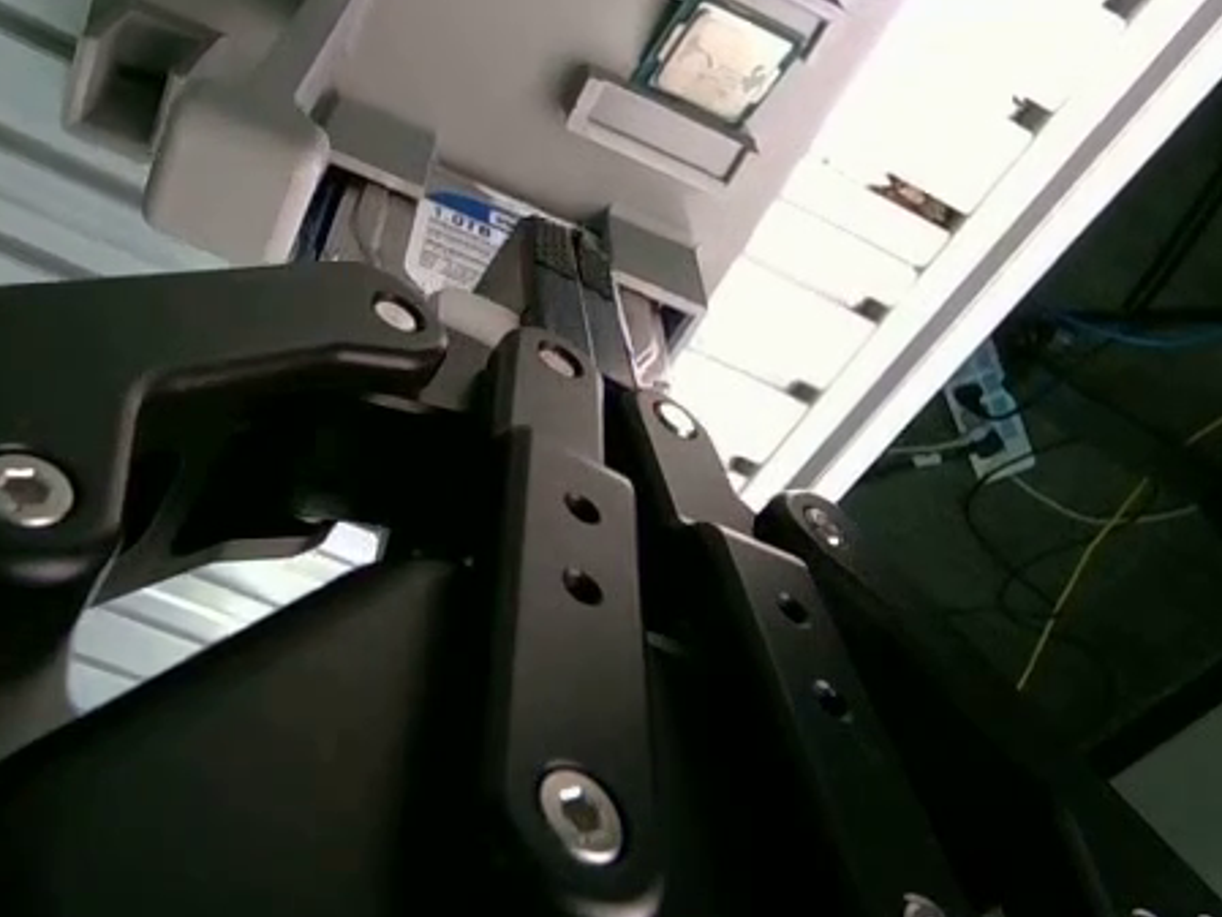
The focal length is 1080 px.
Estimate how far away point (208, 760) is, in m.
0.065
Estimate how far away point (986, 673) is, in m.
0.108
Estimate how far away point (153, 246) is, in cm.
37.3
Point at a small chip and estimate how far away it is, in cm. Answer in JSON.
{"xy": [722, 58], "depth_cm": 31.1}
